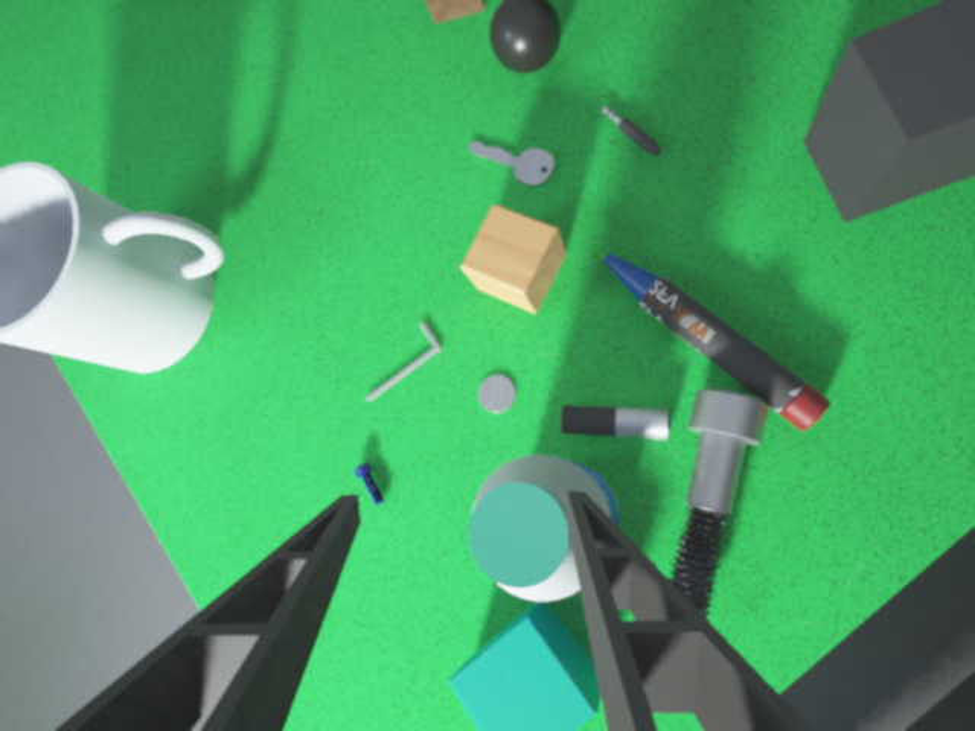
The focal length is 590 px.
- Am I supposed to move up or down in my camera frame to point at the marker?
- Up.
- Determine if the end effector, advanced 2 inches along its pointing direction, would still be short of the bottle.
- No.
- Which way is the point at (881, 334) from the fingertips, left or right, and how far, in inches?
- 7.3 inches right.
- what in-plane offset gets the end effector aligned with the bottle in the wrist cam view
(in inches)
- 0.7 inches right / 0.7 inches down.
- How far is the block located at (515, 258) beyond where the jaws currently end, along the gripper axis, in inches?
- Roughly 6.2 inches.
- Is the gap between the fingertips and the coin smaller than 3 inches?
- No.
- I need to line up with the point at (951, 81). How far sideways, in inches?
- 6.9 inches right.
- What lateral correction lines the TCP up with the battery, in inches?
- 2.5 inches right.
